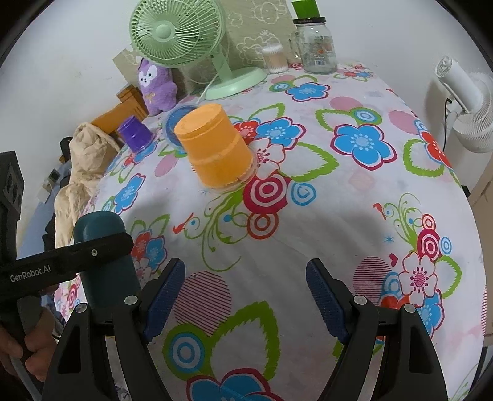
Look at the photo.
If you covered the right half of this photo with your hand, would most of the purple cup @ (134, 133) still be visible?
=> yes
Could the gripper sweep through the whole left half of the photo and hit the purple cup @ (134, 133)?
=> yes
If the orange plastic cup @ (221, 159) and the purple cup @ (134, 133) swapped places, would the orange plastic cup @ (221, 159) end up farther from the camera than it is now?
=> yes
